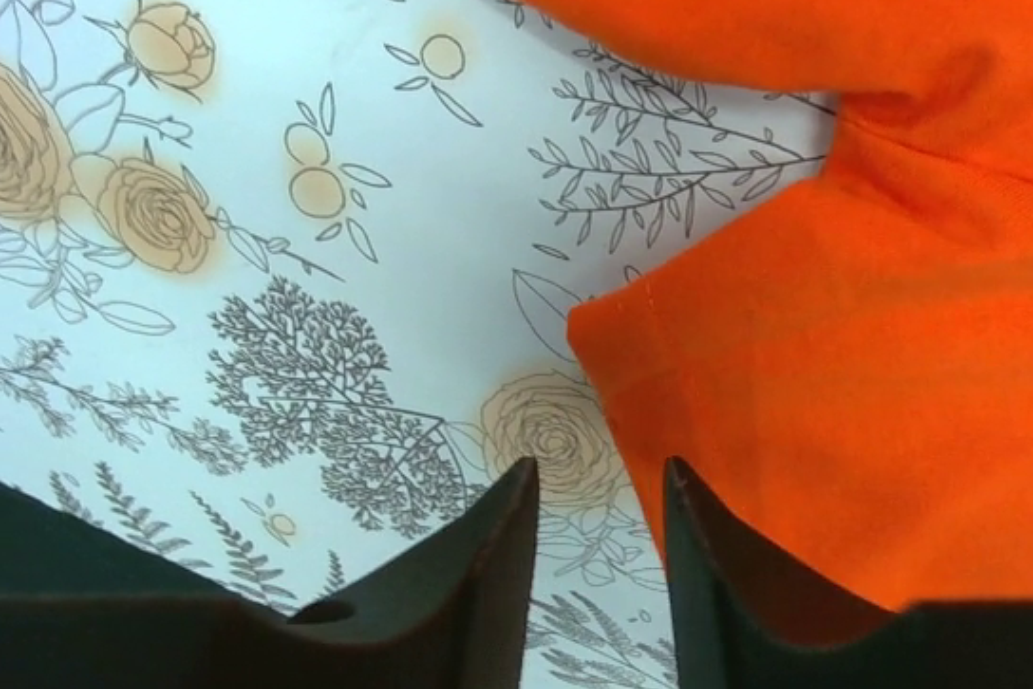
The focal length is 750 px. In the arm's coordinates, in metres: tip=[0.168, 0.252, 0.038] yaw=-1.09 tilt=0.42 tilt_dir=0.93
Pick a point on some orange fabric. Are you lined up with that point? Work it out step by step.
Orange fabric: at (933, 365)
Going straight down, the gripper lands at: (615, 430)
Offset right in the image ≈ 0.060 m
Offset up in the image ≈ 0.025 m
Image right, in the arm's axes = (cos(yaw), sin(yaw)) = (cos(-1.09), sin(-1.09)) = (0.462, -0.887)
Image up, in the arm's axes = (-sin(yaw), cos(yaw)) = (0.887, 0.462)
Move = offset right × image right + offset up × image up = 0.060 × (0.462, -0.887) + 0.025 × (0.887, 0.462) = (0.050, -0.042) m
Goal = tip + move = (0.168, 0.252) + (0.050, -0.042) = (0.218, 0.210) m
Length of the move = √(0.050² + (-0.042)²) = 0.065 m
Lined up (within 0.02 m)? 0.065 ≥ 0.02, so no
